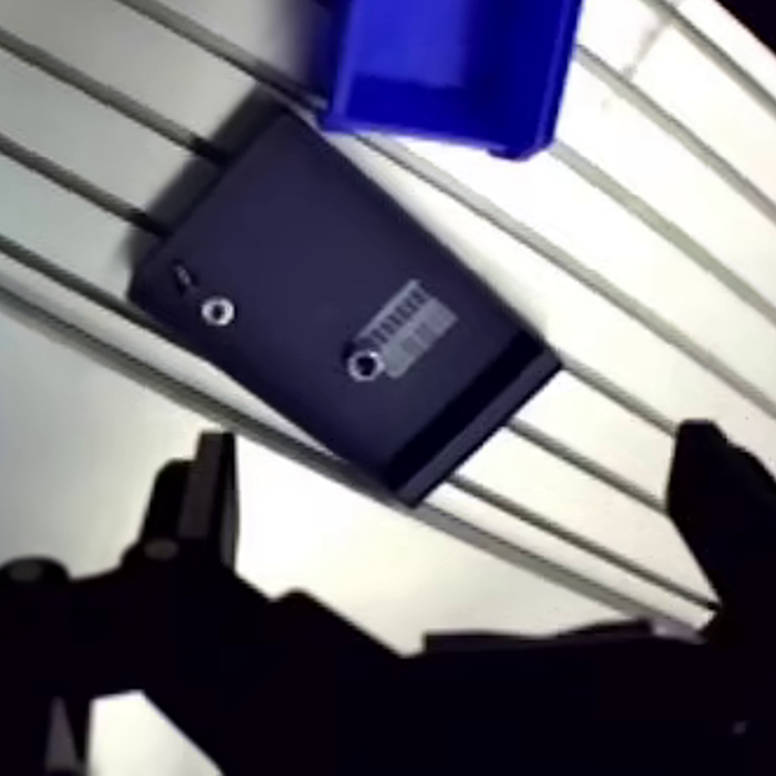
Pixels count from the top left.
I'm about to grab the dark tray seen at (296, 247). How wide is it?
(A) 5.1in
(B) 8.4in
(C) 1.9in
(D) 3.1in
A
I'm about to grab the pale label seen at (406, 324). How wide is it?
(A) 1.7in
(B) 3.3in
A
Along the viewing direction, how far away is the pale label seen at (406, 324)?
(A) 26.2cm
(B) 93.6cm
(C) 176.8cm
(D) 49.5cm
D
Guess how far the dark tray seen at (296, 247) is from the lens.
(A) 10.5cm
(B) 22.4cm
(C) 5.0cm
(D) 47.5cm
D
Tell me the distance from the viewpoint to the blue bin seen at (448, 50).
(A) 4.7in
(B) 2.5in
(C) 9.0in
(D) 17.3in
D
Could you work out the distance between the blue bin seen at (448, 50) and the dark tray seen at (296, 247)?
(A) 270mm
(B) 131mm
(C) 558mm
B
